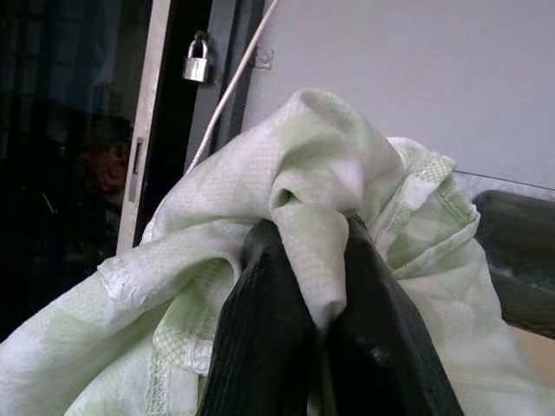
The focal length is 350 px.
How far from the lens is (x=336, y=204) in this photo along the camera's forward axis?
0.073 meters

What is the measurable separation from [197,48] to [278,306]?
76.7 centimetres

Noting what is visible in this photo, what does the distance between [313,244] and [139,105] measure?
34.68 inches

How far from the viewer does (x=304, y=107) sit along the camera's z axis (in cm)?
8.2

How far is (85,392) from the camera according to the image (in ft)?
0.295

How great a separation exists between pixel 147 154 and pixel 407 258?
33.62 inches

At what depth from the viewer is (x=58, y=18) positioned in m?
1.043

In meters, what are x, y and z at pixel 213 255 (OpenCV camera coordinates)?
(-0.015, 0.012, 0.083)

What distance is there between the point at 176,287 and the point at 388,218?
0.066m

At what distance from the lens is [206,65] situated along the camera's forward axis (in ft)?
2.364

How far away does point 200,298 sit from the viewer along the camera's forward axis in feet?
0.282

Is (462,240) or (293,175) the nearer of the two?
(293,175)

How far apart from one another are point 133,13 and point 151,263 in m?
1.070

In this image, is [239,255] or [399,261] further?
[399,261]

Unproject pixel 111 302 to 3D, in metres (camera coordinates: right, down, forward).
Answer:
(-0.039, 0.023, 0.082)

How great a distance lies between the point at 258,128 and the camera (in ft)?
0.278

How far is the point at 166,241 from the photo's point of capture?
9.0 cm

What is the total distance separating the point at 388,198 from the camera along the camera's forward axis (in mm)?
108

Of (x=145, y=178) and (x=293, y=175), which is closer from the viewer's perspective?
(x=293, y=175)

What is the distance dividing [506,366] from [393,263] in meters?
0.038

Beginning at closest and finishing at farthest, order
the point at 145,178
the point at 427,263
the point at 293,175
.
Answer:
1. the point at 293,175
2. the point at 427,263
3. the point at 145,178

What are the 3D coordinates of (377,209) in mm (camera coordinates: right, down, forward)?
(30, 2, 106)

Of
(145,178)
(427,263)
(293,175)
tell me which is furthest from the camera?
(145,178)
